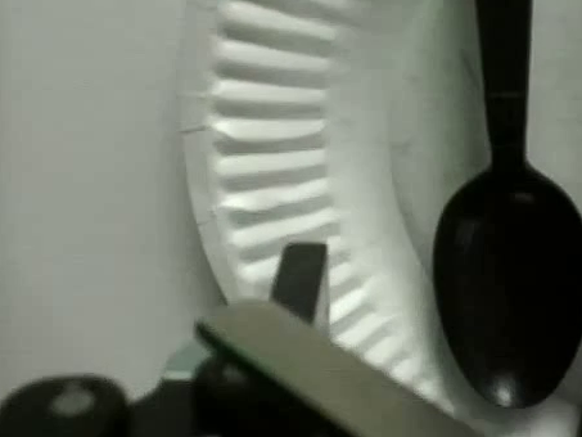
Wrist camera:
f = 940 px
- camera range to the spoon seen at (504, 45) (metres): 0.20
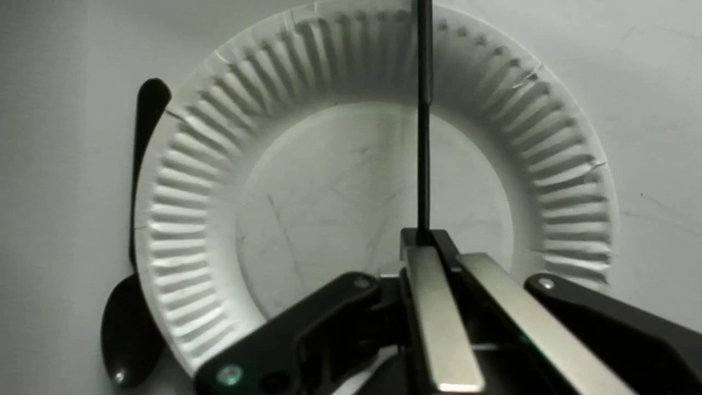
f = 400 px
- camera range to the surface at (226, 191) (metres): 0.20
